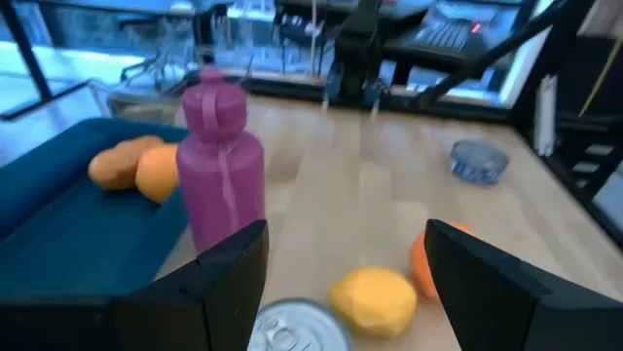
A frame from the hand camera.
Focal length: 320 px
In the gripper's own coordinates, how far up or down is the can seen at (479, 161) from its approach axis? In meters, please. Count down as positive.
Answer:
0.084
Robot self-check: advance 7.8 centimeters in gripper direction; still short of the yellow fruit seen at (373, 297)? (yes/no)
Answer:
Yes.
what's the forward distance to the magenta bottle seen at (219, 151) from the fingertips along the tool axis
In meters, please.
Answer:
0.137
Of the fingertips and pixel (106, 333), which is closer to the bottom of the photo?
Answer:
Pixel (106, 333).
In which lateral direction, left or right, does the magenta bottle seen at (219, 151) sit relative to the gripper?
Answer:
left
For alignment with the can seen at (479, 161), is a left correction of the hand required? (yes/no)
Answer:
No.
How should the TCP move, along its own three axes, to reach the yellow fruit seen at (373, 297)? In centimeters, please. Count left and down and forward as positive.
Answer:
(-3.9, 12.8, 11.7)
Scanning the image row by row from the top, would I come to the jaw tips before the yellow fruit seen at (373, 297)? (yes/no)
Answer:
Yes.
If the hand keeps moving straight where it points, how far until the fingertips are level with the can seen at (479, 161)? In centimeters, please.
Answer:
36.8
